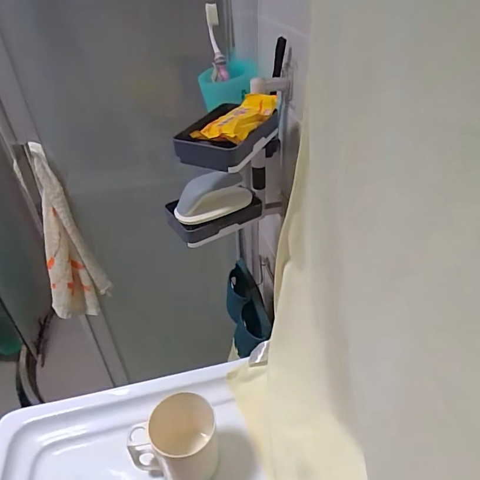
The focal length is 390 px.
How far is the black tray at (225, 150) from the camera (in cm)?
47.7
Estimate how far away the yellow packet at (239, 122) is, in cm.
47.8
